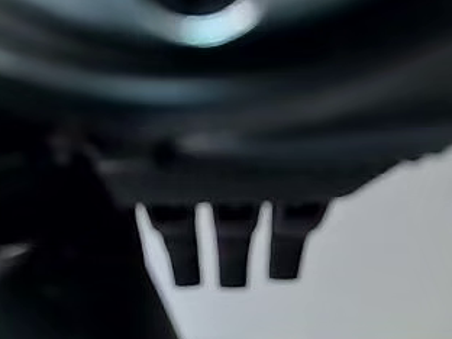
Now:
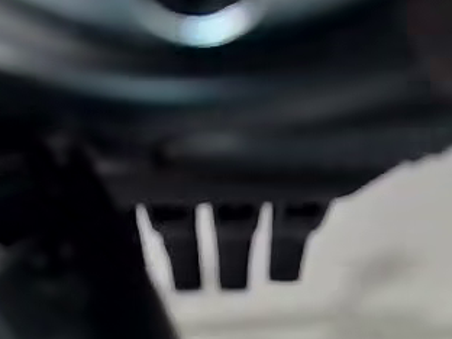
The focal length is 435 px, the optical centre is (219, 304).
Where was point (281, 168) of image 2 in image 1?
on the gripper
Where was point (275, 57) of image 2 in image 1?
on the gripper
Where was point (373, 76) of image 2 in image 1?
on the gripper
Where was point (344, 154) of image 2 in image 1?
on the gripper
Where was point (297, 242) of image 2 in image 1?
on the gripper
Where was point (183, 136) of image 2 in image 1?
on the gripper
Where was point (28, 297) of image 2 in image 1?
on the gripper
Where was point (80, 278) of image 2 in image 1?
on the gripper
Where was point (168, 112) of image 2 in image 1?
on the gripper
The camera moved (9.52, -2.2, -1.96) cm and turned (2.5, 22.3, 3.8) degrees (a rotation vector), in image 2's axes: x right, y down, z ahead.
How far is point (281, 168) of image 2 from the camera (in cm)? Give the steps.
Same point in image 1: it moves with the camera, so can't triangulate
Depth: about 6.3 cm
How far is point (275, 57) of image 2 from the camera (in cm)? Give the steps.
Same point in image 1: it moves with the camera, so can't triangulate
Depth: about 4.6 cm
